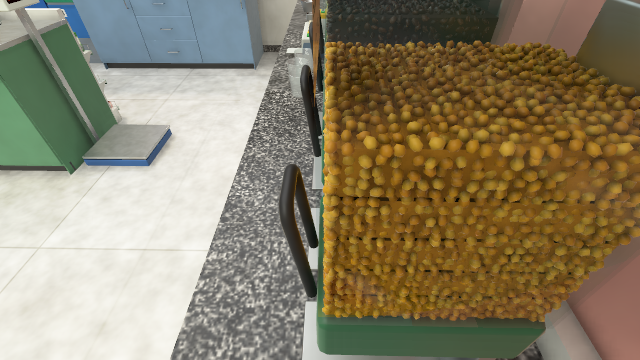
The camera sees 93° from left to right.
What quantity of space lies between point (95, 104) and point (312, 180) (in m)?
2.435

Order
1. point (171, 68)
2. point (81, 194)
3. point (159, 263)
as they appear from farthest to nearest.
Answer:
1. point (171, 68)
2. point (81, 194)
3. point (159, 263)

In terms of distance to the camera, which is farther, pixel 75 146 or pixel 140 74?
pixel 140 74

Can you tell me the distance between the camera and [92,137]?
7.623 ft

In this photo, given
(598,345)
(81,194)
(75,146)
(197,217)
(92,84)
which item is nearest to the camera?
(598,345)

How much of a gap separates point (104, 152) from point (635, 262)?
272.1 centimetres

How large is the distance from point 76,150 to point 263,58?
7.874 ft

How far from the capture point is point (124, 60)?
355.6 centimetres

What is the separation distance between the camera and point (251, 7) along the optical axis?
3396mm

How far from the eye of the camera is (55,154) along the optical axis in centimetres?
204.8

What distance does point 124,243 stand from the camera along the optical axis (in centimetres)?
172.1

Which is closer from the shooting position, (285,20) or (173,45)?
(173,45)

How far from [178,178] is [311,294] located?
2092mm

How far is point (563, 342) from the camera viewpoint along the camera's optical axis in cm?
45.2

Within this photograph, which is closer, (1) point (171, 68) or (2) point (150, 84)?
(2) point (150, 84)

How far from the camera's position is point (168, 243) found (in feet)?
5.642

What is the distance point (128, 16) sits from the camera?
10.643 ft

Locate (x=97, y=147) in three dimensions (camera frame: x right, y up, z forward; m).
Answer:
(-1.665, 0.243, 2.274)

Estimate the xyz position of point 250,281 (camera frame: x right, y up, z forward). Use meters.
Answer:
(-0.136, -0.199, 0.595)

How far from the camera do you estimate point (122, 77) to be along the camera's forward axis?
3470 millimetres

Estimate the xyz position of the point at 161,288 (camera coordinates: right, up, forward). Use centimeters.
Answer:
(-78.9, -54.0, 151.3)

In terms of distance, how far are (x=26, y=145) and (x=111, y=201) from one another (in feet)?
2.231

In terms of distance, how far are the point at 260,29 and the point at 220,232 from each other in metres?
3.810
